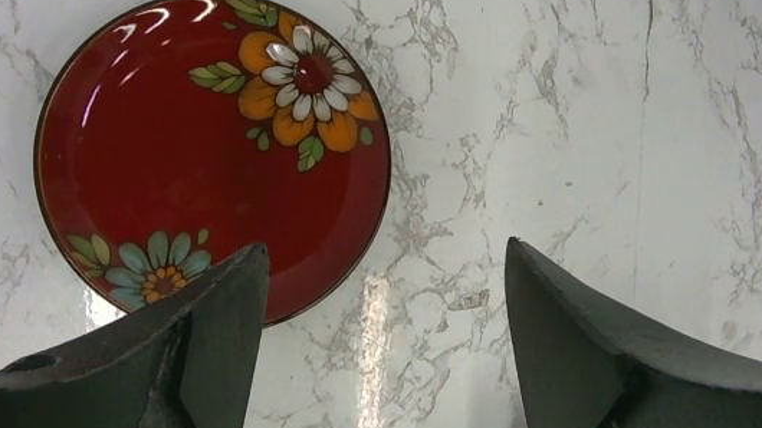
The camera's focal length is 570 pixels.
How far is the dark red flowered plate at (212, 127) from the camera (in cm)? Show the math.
Real span ≈ 15.6 cm
Edge pixels: (37, 140), (388, 169)
Span in pixels = sqrt((388 - 37)^2 + (169 - 140)^2) = 352 px
Distance from the camera = focal length * real span / span in pixels = 570 * 15.6 / 352 = 25.3 cm
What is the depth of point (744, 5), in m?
0.381
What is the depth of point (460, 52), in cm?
31.8
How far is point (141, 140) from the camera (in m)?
0.259
